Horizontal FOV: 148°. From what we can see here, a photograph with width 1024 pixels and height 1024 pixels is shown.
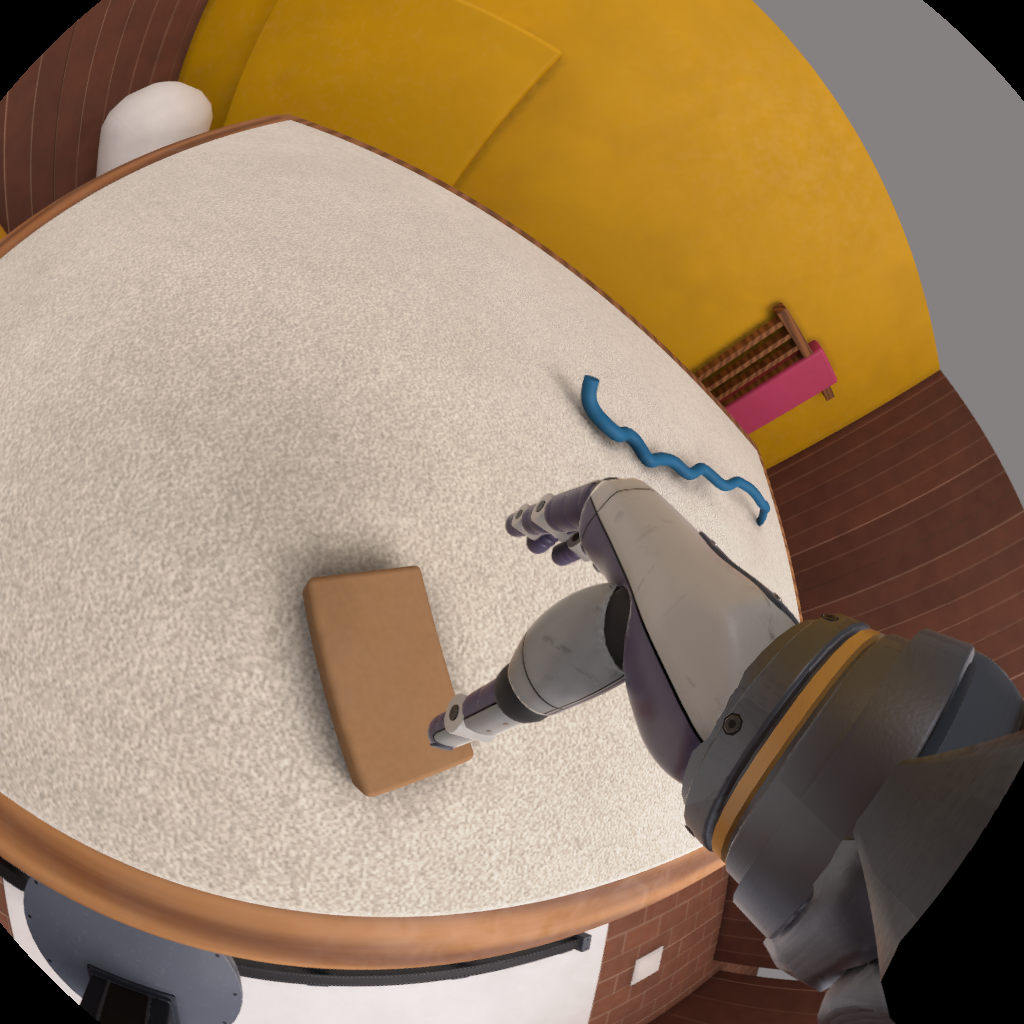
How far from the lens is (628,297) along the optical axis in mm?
1517

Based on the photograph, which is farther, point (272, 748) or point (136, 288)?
point (136, 288)

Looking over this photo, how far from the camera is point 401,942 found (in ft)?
0.506

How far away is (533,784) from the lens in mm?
274

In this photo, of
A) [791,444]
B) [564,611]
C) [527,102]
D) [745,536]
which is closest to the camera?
[564,611]

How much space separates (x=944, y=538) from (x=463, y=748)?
7.833ft

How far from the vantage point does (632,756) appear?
0.346m

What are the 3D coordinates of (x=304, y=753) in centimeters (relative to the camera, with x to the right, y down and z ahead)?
(-13.1, 15.3, 19.4)

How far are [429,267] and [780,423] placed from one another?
227.8cm

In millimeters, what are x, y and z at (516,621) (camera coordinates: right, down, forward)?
(4, 95, 334)

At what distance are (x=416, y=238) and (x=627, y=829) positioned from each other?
81.0cm

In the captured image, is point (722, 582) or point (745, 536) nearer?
point (722, 582)

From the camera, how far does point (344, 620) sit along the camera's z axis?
21.7 cm

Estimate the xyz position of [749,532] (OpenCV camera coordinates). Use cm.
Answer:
(55.0, 4.7, 80.3)

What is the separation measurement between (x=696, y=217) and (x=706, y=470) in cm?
124.4

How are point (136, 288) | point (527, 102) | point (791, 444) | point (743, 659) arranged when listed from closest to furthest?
point (743, 659) → point (136, 288) → point (527, 102) → point (791, 444)

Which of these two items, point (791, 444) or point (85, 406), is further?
point (791, 444)

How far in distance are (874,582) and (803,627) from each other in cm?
231.9

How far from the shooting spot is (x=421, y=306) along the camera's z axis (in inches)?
16.91

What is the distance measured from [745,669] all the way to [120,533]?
31.8cm

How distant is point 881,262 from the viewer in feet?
3.201

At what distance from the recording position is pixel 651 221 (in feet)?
3.935

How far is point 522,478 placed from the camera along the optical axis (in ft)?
1.347
